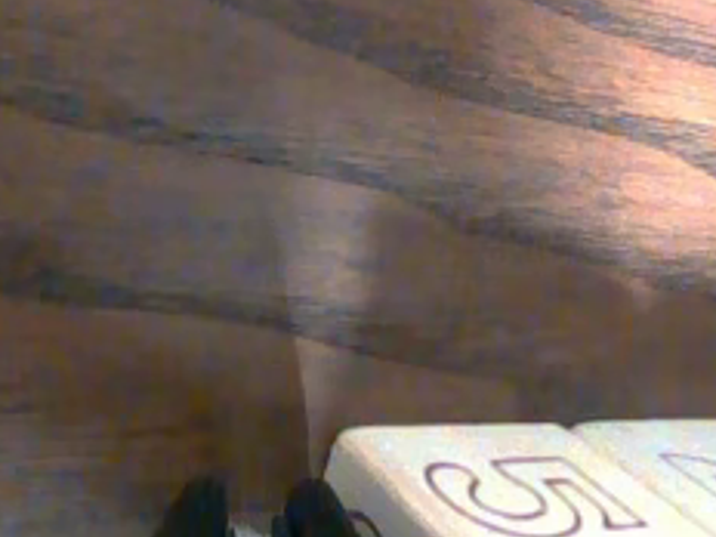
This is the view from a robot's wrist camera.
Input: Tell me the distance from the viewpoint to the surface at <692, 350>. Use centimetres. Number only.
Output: 12
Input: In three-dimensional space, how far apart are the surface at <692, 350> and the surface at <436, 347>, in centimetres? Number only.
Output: 4
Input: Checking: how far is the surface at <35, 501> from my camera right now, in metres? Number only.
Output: 0.09
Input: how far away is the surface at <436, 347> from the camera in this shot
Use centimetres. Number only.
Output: 10
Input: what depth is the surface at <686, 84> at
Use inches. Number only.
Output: 4
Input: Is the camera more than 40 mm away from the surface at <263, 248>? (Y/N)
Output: Y
